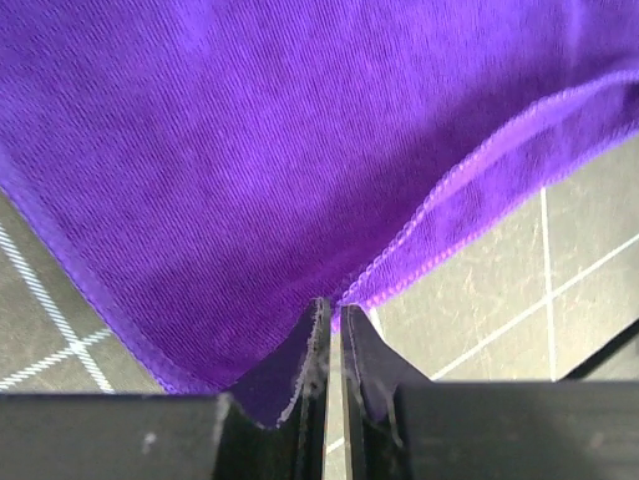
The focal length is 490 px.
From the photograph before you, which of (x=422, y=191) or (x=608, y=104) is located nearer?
(x=422, y=191)

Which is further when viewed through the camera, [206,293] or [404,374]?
[206,293]

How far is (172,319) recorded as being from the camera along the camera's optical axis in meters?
0.170

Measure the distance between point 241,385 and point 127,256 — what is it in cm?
8.9

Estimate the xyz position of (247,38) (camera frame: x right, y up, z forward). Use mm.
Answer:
(-22, 62, 154)

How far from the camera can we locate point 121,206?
5.99 inches

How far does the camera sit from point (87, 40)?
0.136m

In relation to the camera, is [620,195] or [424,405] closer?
[424,405]

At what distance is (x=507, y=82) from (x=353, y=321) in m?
0.138

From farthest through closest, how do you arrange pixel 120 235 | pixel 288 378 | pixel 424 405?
pixel 120 235 > pixel 288 378 > pixel 424 405

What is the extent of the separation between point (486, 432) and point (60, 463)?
0.028m

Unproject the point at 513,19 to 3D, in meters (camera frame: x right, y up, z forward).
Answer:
(0.078, 0.089, 0.194)

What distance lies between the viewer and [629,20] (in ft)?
0.698

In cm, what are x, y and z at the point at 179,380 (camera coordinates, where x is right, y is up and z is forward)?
(-4.9, -4.9, 17.2)

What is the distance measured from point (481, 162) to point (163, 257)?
13.2 cm

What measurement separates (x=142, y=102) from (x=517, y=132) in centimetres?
14.9

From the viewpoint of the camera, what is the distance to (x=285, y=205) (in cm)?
17.6

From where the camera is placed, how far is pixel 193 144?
156mm

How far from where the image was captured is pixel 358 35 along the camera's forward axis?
0.552ft

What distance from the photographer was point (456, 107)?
0.195m

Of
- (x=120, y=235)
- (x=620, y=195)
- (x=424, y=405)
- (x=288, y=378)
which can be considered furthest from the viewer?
(x=620, y=195)

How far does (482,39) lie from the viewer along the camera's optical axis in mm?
191

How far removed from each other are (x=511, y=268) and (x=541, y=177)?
1.99 inches
